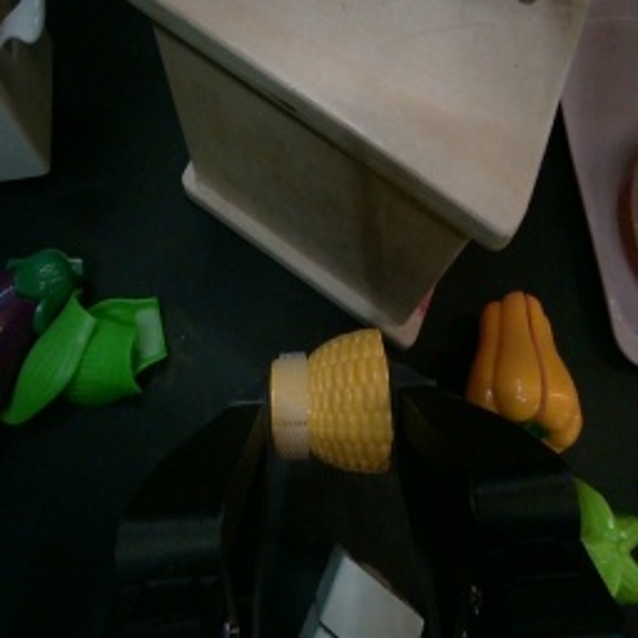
The segment joining the surface at (163, 552) and the surface at (539, 499) has a length of 7 cm.
The surface at (539, 494) sits 7 cm from the camera.
From the lens, the surface at (499, 489) is about 7 cm away.
From the look of it, the surface at (529, 527) is 7 cm from the camera.
The surface at (539, 499) appears at a camera distance of 7 cm.
In this image, the depth of the surface at (138, 581) is roughly 7 cm.
